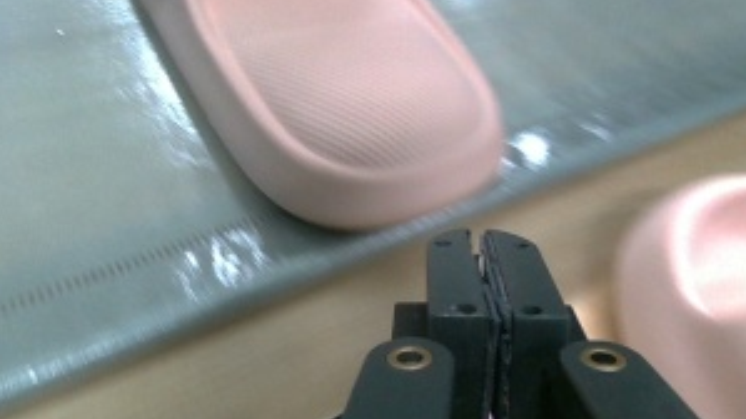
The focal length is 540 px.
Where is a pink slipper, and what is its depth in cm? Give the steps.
Position in the image: (338, 81)
Edges: (203, 107), (497, 107)
Apparent size = 497 - 203 = 294 px
True size ≈ 9.4 cm
Depth = focal length * true size / apparent size = 540 * 9.4 / 294 = 17.3 cm
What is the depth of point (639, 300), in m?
0.15
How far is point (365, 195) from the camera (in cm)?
15.3
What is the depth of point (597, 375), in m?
0.07
